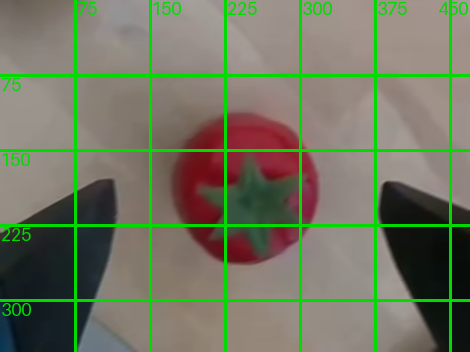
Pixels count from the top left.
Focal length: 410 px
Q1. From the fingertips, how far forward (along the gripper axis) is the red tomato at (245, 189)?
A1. 4.8 centimeters

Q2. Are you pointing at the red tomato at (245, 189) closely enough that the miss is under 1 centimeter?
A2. no

